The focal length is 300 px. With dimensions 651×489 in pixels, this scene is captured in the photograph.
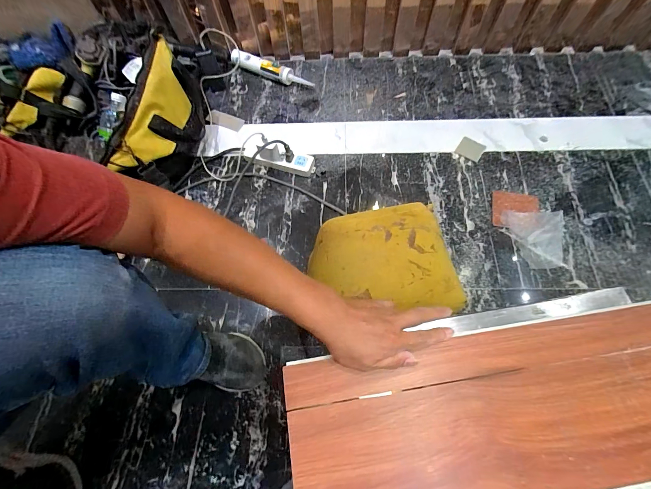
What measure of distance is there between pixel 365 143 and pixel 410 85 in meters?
0.285

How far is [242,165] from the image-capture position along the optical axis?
899mm

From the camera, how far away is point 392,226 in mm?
510

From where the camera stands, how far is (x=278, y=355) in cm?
68.8

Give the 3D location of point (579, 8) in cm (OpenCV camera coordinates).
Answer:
(81.1, -75.3, 95.7)

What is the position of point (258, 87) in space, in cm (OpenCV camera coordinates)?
(-22.4, -52.9, 102.4)

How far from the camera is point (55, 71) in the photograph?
88.6 cm

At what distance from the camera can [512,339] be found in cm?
40.0

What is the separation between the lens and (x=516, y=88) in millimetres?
979

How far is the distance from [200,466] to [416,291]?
21.82 inches

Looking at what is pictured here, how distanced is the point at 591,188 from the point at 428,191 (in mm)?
444

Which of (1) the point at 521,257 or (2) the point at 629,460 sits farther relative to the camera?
(1) the point at 521,257

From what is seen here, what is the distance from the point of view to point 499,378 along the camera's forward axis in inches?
15.03

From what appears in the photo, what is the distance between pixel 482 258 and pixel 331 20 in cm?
107.7

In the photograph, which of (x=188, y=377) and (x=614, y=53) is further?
(x=614, y=53)

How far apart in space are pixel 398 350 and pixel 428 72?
39.16 inches

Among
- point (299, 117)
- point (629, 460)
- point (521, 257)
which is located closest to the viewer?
point (629, 460)

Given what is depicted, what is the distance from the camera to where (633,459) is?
0.344 meters

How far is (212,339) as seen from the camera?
64.4cm

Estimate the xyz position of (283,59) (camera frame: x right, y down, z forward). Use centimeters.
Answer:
(-14.9, -65.5, 107.8)

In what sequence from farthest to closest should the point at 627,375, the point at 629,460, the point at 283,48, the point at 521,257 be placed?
the point at 283,48 > the point at 521,257 > the point at 627,375 > the point at 629,460

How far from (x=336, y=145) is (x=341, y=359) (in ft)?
2.324

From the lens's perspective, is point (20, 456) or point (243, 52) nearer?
point (20, 456)
